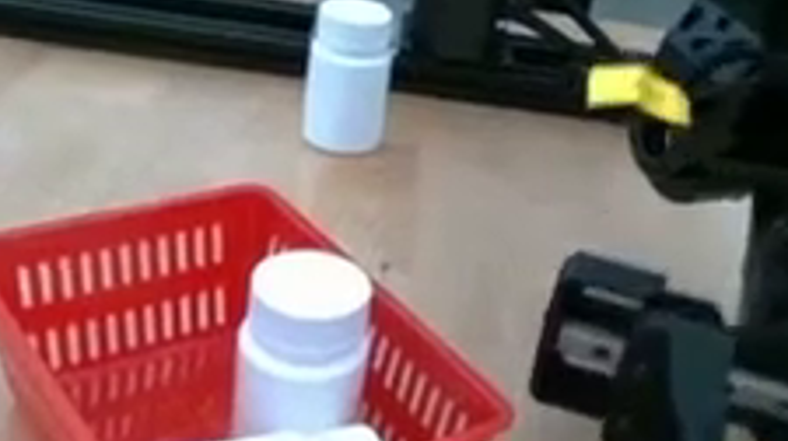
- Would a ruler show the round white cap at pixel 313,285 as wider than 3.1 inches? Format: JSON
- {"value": false}
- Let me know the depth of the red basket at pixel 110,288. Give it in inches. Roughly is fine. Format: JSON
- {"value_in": 15}
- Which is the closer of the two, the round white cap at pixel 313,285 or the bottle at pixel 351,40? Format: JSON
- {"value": "round white cap"}
